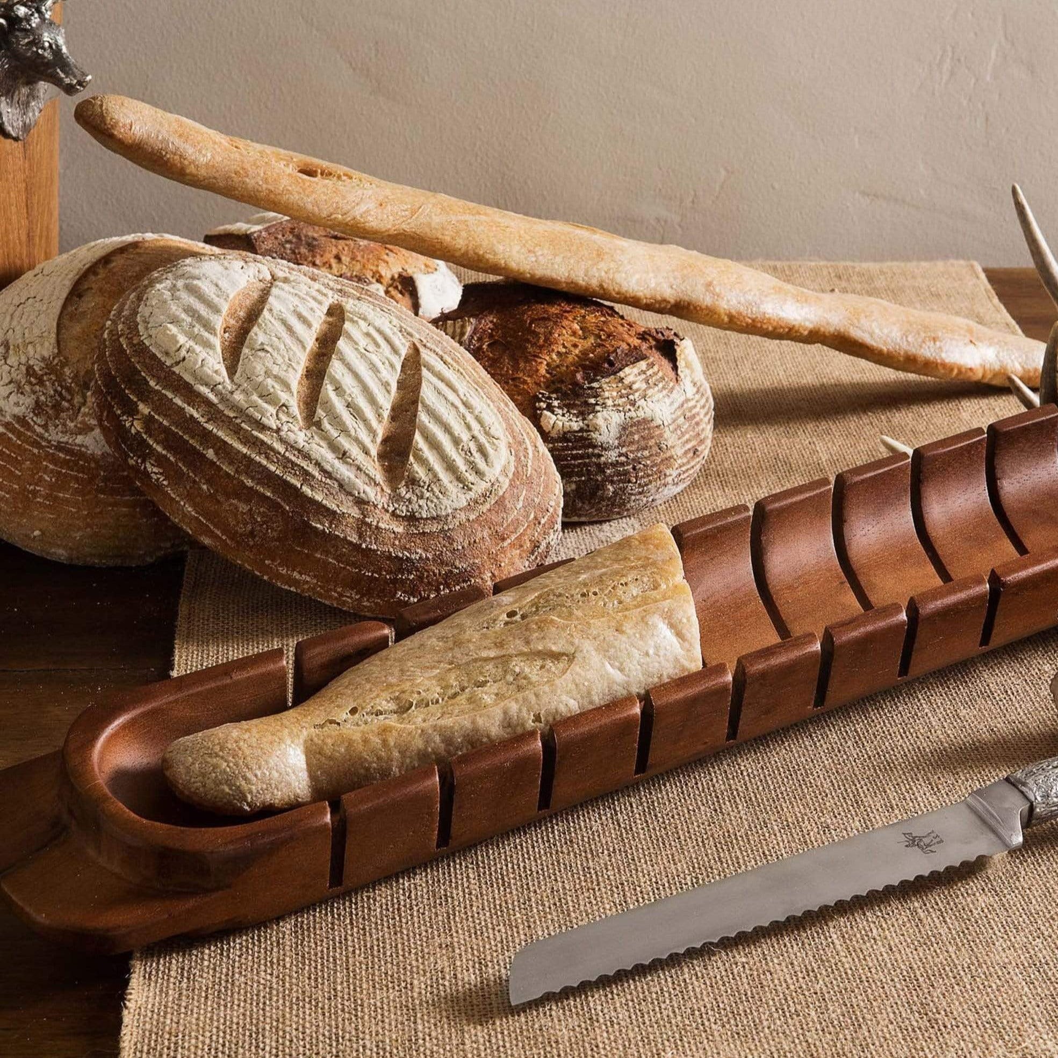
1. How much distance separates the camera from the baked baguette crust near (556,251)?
101.1 centimetres
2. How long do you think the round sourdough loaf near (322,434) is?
23.1 centimetres
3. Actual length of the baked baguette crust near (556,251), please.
53.7 centimetres
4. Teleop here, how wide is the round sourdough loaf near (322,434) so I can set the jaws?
14.1 centimetres
